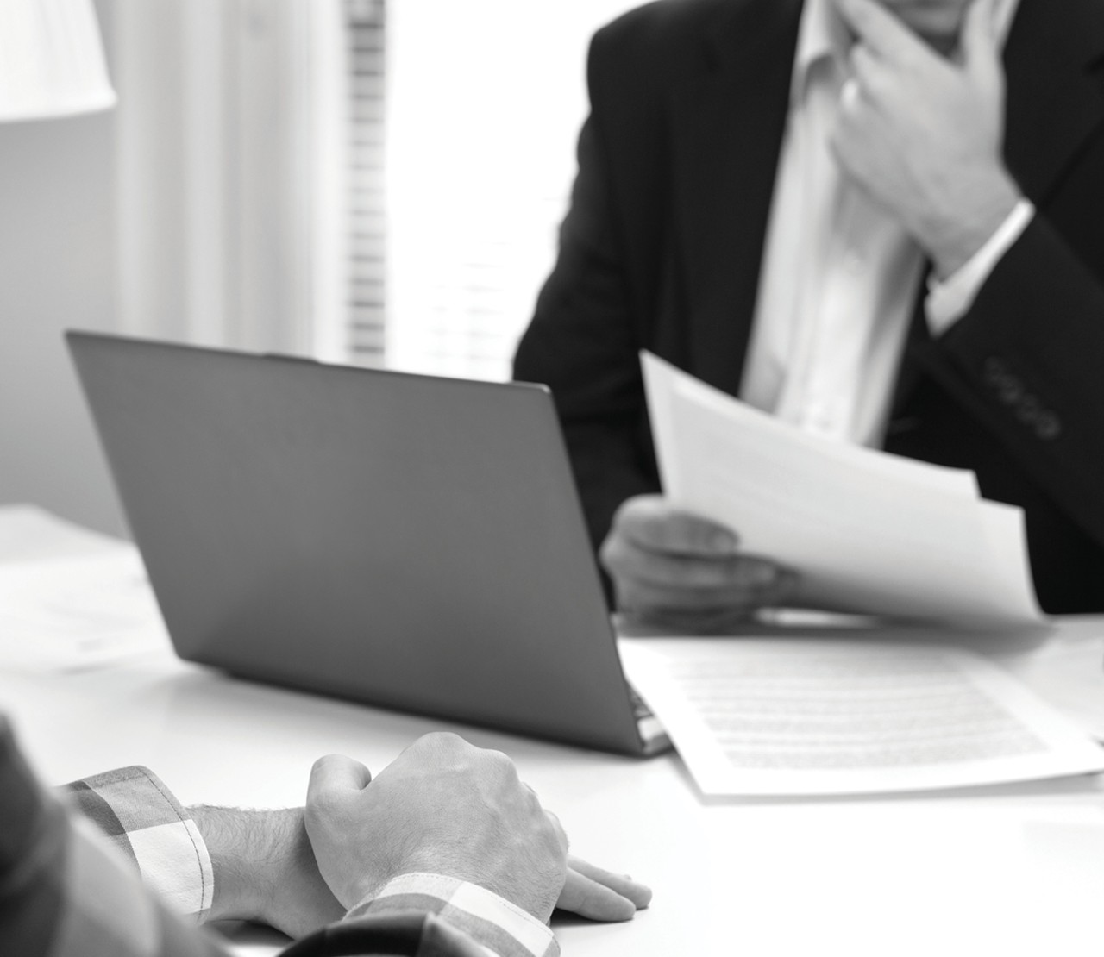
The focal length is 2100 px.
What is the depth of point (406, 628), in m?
1.164
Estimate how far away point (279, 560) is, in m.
1.193
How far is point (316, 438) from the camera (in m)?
1.143
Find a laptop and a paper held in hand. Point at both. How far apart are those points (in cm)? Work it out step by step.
Laptop: pixel (366, 534), depth ≈ 115.2 cm
Paper held in hand: pixel (840, 509), depth ≈ 125.6 cm
Gap in the image plane ≈ 27.5 cm
Depth gap = 125.6 - 115.2 = 10.4 cm
Distance = sqrt(gap in the image plane^2 + depth gap^2) = sqrt(27.5^2 + 10.4^2) = 29.4 cm
